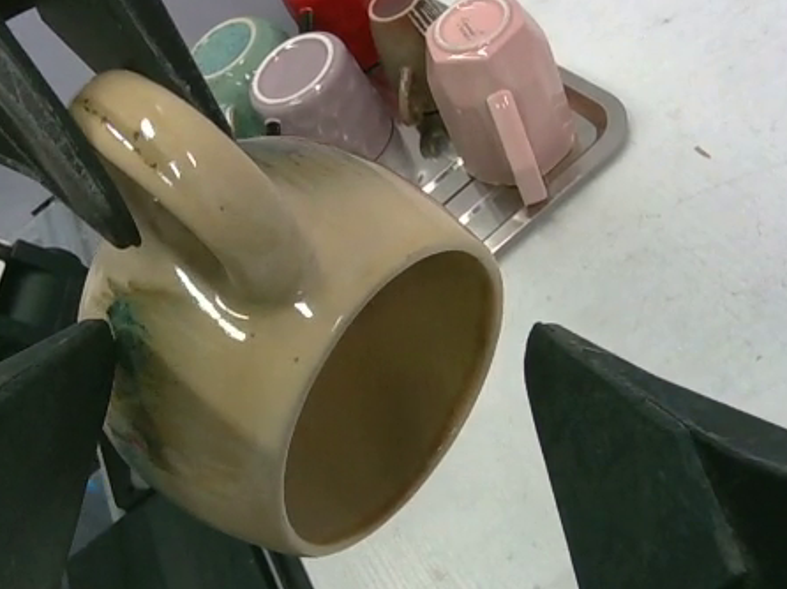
Which has fewer pixel columns between it and the image's right edge: the lilac mug at (322,94) or the pink mug at (494,78)? the pink mug
In a mirror-image copy of this photo, is the pink mug at (494,78) to the left or right of the lilac mug at (322,94)? left
